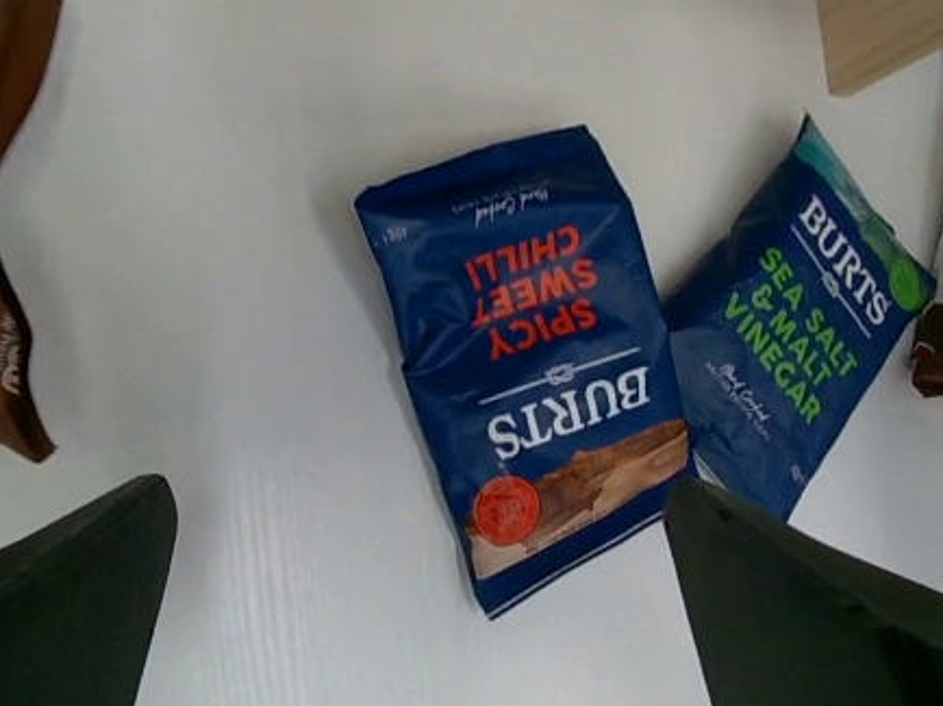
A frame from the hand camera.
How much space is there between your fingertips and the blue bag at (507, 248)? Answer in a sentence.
Distance from the claw tips to the blue bag at (507, 248) is estimated at 0.227 m.
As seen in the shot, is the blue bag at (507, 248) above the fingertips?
Yes.
